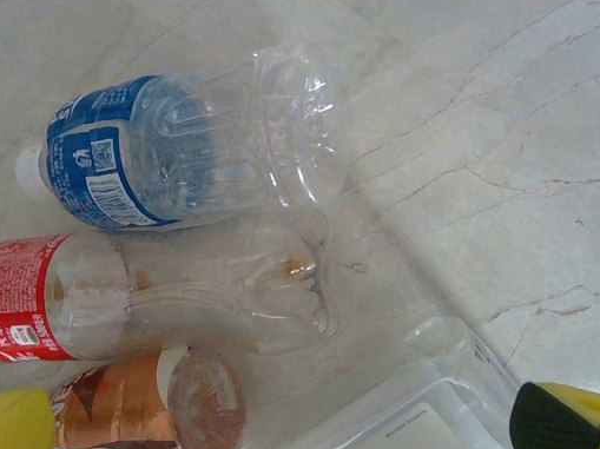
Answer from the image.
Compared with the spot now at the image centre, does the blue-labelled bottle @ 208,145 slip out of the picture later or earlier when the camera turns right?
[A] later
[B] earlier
B
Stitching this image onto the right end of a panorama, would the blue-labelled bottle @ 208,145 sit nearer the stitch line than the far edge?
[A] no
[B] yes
B
